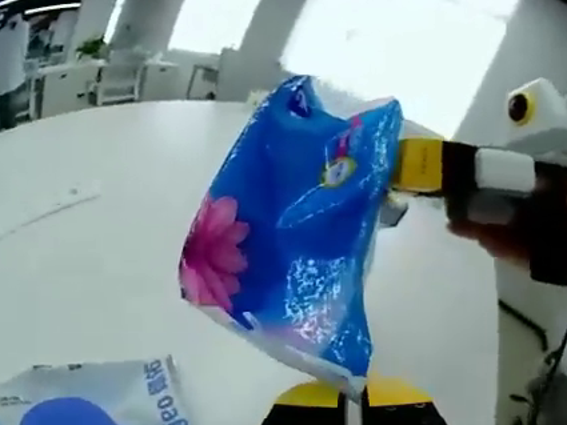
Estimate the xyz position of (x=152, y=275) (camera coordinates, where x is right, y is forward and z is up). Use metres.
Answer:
(-0.138, 0.268, -0.058)

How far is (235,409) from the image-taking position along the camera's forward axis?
17.2 cm

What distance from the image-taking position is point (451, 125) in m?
1.777

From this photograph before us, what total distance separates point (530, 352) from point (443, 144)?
2156 mm

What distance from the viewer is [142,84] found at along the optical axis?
2562mm

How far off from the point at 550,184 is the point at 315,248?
0.134 metres

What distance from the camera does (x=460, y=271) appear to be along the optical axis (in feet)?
1.479

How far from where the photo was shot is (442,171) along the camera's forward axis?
0.120 m

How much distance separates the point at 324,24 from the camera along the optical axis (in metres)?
2.169

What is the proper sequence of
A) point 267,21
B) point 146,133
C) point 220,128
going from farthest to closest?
1. point 267,21
2. point 220,128
3. point 146,133

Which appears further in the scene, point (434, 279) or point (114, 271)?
point (434, 279)

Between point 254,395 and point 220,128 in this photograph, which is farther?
point 220,128

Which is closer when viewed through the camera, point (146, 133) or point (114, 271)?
point (114, 271)

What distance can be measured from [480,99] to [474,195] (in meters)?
2.139

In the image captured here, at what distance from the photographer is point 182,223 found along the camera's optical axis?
0.357 metres

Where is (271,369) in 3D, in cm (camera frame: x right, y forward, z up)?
(-1.5, 21.1, -12.9)

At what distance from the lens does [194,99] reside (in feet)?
9.201

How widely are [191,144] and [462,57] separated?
204.2 centimetres

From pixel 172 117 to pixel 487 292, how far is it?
910 millimetres

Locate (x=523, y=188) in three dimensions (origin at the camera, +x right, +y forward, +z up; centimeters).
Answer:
(11.2, 10.0, 1.7)

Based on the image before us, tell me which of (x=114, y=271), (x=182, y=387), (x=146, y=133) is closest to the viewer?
(x=182, y=387)

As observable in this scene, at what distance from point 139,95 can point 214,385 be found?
10.544 ft

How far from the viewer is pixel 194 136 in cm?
66.7
